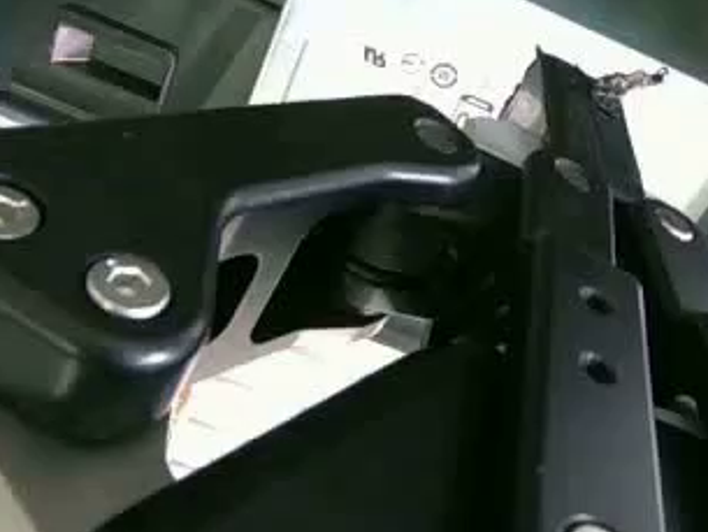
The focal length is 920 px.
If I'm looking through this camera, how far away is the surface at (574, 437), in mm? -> 72 millimeters or so.
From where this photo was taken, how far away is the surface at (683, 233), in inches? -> The surface at (683, 233) sits about 4.7 inches away.
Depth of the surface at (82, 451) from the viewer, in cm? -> 7.5 centimeters from the camera.
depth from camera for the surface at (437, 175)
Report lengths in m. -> Maybe 0.105 meters.
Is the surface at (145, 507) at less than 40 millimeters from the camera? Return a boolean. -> False
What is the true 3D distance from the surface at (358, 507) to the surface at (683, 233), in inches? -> They're about 2.7 inches apart.
